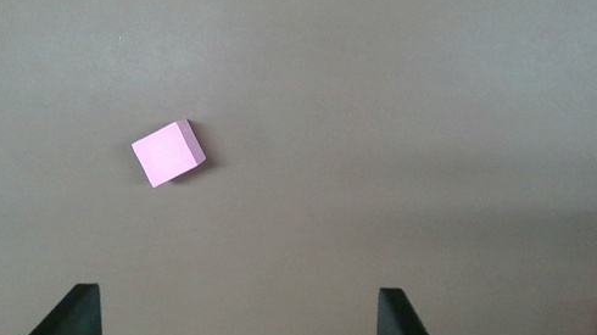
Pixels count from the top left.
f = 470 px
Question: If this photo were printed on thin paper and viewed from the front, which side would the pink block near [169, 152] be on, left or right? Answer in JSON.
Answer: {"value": "left"}

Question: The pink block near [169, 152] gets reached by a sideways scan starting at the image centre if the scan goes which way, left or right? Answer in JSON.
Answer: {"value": "left"}

